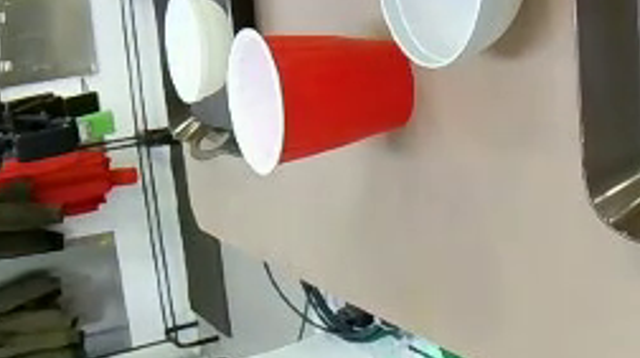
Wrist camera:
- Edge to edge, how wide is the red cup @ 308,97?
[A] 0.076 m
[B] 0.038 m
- [A] 0.076 m
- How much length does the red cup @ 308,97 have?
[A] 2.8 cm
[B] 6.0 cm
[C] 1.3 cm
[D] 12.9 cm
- [D] 12.9 cm
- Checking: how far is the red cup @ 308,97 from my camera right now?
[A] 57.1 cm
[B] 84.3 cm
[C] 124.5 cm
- [A] 57.1 cm
